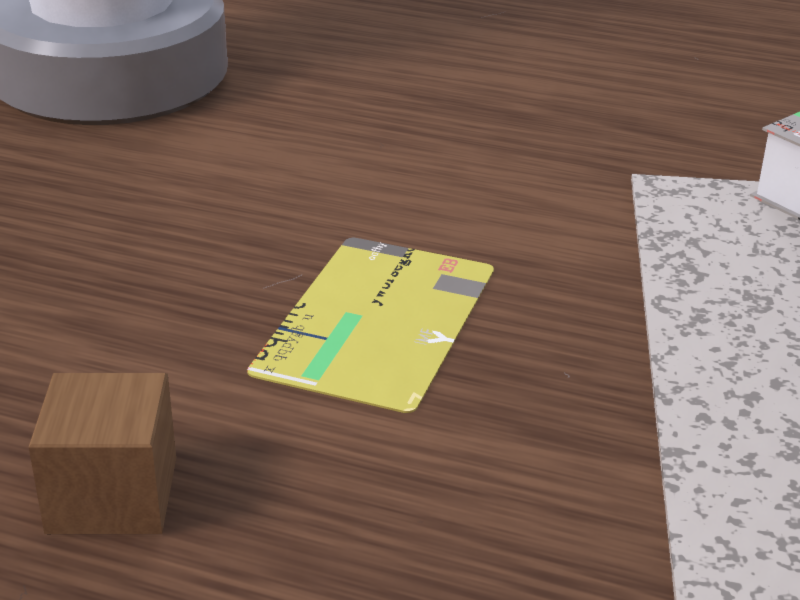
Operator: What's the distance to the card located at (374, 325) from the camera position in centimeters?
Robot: 41.9 cm.
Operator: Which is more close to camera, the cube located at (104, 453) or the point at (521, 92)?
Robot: The cube located at (104, 453).
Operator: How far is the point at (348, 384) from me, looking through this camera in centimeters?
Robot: 39.3 cm.
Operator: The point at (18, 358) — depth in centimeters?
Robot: 40.3 cm.
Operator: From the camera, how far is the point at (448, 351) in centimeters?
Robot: 40.8 cm.
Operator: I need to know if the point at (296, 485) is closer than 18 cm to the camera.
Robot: No.
